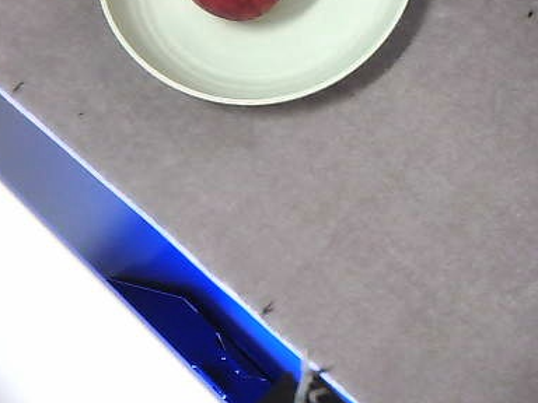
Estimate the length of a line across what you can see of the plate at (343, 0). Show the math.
Actual span ≈ 17.7 cm
Edges: (107, 19), (398, 19)
Apparent span = 398 − 107 = 291 px
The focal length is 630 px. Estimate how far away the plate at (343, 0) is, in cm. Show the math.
Depth = focal length × actual span ÷ apparent span = 630 × 17.7 ÷ 291 = 38.3 cm
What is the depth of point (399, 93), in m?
0.40
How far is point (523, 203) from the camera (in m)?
0.38
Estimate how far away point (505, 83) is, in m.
0.39
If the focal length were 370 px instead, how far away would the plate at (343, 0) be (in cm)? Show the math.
Depth = focal length × actual span ÷ apparent span = 370 × 17.7 ÷ 291 = 22.5 cm
